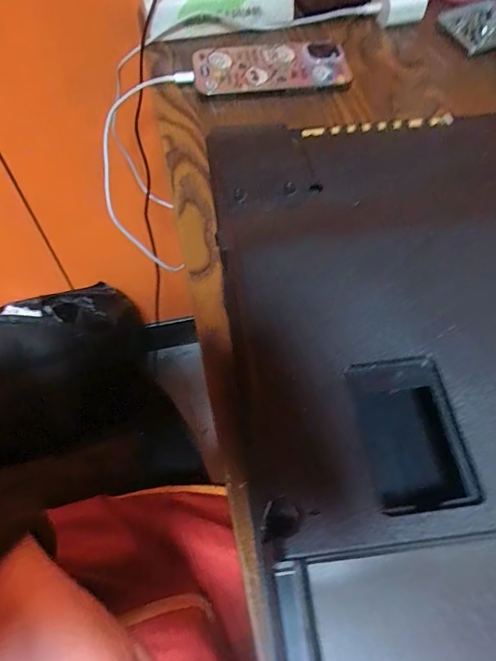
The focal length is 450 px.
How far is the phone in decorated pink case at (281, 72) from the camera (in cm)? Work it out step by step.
Opposite edges: (192, 73), (347, 63)
Physical span ≈ 14.1 cm
Span in the image = √((347 - 192)² + (73 - 63)²) = 155 px
Distance from the camera = focal length × physical span / span in the image = 450 × 14.1 / 155 = 40.9 cm
